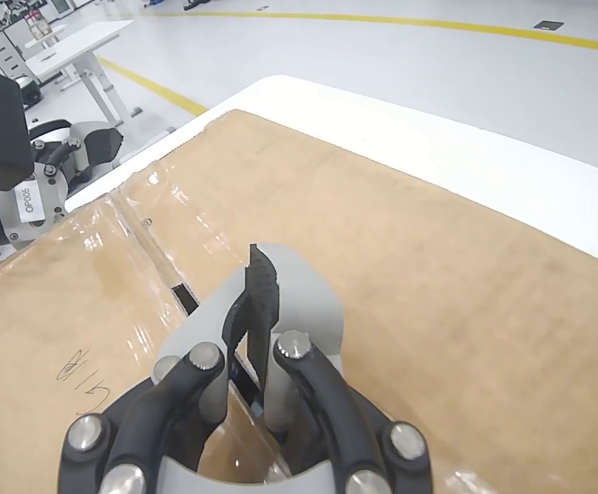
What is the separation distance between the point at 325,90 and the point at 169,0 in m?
6.477

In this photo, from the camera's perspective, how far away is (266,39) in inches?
109.29

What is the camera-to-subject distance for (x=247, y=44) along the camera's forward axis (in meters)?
2.820

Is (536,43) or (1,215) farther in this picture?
(536,43)

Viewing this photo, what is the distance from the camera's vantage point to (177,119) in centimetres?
217.1

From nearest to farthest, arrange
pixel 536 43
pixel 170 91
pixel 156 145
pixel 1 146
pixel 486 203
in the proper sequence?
1. pixel 1 146
2. pixel 486 203
3. pixel 156 145
4. pixel 536 43
5. pixel 170 91

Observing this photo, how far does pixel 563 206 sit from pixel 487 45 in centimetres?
197.1

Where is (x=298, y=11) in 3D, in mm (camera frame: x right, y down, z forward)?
(-8, -2143, 3034)

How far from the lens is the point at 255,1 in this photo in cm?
370.5

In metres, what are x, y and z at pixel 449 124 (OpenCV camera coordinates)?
(0.193, -0.159, 0.451)

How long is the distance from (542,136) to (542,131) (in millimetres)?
33

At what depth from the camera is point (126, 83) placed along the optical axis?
3006 mm

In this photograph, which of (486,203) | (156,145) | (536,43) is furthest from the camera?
(536,43)

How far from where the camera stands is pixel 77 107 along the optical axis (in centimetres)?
287.2

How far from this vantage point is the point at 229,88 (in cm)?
231.0

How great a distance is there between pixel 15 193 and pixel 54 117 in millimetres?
3570

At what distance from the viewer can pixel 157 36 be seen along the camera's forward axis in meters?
3.865

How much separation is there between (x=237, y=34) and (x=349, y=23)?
3.742 feet

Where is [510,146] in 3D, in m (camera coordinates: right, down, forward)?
(0.241, -0.115, 0.399)

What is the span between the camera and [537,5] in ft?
6.650

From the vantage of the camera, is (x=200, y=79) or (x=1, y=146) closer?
(x=1, y=146)

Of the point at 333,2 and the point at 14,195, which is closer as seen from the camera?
the point at 14,195

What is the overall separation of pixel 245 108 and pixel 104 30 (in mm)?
1719
